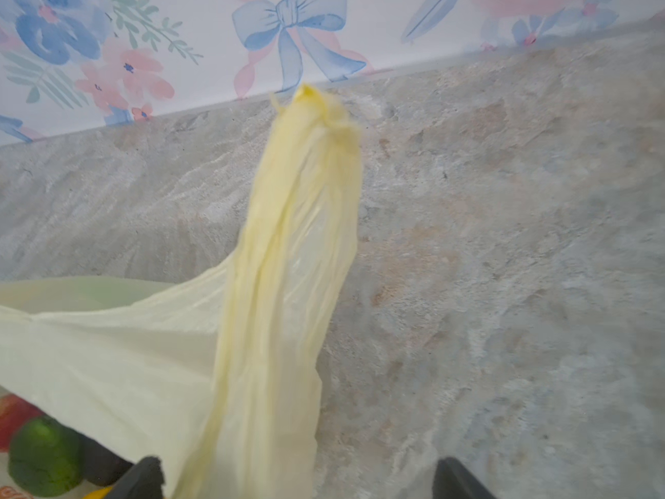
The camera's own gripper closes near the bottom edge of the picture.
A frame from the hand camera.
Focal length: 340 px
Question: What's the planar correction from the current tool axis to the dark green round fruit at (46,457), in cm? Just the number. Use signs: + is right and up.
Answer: (-19.9, -14.5)

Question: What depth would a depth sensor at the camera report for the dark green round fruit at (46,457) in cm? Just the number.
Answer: 26.5

